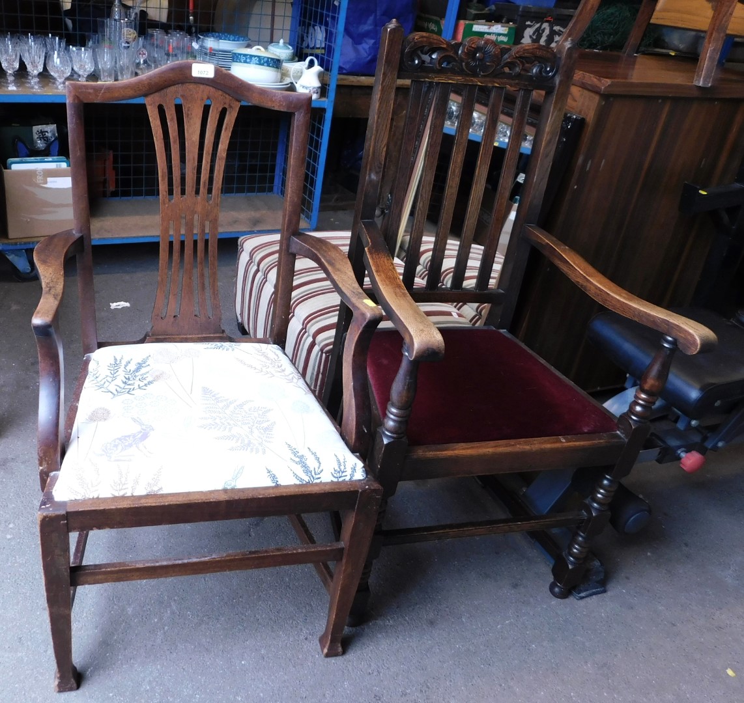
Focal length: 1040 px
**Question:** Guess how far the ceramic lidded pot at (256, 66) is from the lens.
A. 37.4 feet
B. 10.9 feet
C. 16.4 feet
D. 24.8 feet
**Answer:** B

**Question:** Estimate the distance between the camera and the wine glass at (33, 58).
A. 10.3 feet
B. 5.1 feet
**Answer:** A

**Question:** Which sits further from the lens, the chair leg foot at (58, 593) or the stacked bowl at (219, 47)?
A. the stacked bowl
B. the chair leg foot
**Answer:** A

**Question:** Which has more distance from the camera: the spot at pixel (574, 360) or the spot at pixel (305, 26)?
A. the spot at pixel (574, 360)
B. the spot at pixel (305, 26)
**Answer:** B

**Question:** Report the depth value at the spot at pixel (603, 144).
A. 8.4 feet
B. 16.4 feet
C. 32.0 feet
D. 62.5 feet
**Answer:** A

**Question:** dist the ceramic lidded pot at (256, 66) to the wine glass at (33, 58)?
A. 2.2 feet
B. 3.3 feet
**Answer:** A

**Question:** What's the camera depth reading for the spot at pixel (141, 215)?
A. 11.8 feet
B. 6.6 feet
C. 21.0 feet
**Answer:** A

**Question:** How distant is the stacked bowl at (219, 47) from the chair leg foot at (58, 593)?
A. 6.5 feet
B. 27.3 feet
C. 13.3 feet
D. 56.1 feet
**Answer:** A

